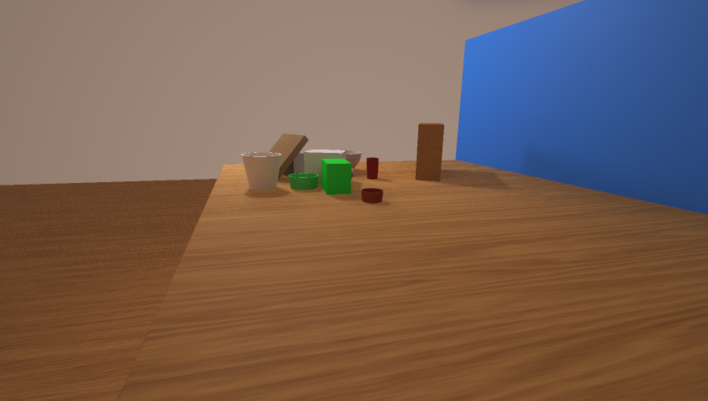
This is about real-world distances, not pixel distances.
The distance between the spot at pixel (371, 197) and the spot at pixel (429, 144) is 320 millimeters.
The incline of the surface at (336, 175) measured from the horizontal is 90°.
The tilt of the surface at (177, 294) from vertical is 90°.
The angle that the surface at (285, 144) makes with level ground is 47°.
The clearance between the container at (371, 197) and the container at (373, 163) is 226 millimeters.
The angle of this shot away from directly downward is 77°.
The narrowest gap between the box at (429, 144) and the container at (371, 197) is 260 millimeters.
